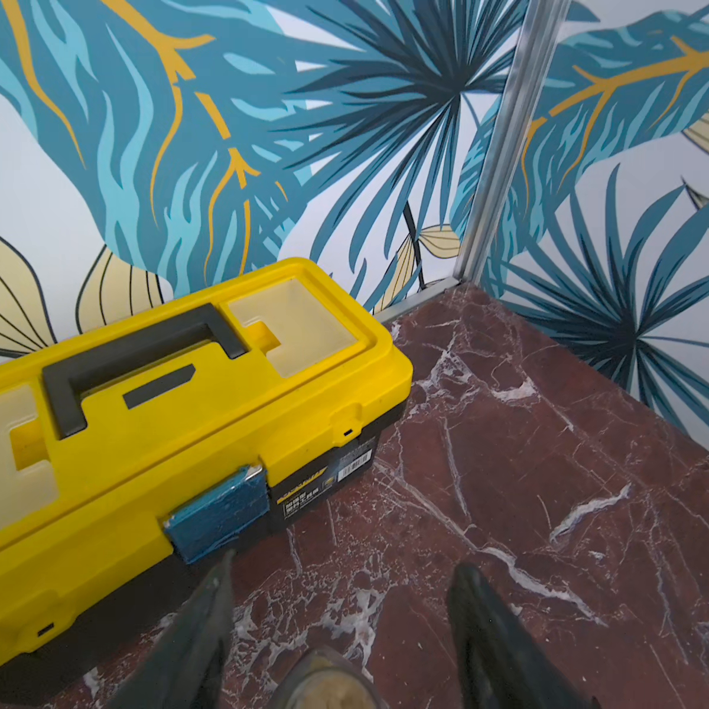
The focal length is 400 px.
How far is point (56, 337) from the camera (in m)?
0.361
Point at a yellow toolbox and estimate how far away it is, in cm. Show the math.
Pixel: (183, 424)
Opposite edges: (27, 355), (139, 573)
Span in the image = sqrt((139 - 27)^2 + (573 - 355)^2) = 245 px
Physical span ≈ 16.4 cm
Depth = focal length * physical span / span in the image = 400 * 16.4 / 245 = 26.8 cm
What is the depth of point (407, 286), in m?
0.658
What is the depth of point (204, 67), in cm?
31.8
